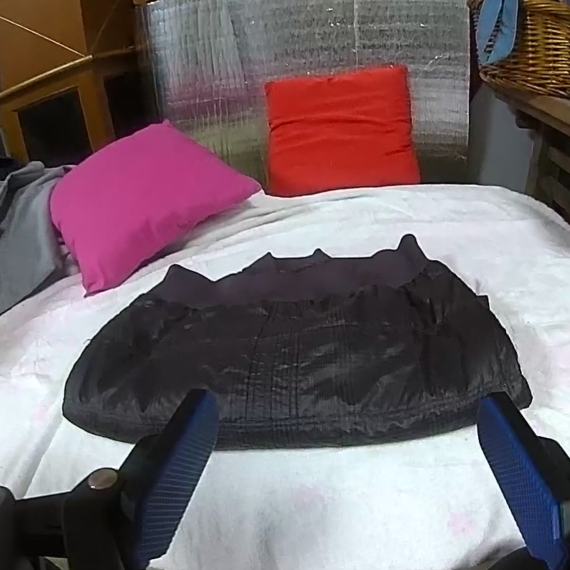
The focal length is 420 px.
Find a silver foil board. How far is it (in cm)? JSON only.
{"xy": [310, 33], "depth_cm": 106.1}
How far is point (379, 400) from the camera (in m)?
0.40
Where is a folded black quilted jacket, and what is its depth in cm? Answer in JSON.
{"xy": [296, 359], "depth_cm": 42.8}
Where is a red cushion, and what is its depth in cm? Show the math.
Location: (340, 128)
Endpoints: (267, 138), (412, 124)
Apparent size = sqrt((412 - 267)**2 + (138 - 124)**2) = 146 px
Physical size ~ 40.4 cm
Depth = focal length * physical size / apparent size = 420 * 40.4 / 146 = 116.2 cm
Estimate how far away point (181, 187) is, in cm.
75.9
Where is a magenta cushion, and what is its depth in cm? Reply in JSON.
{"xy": [140, 203], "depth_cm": 72.4}
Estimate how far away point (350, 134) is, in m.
1.06
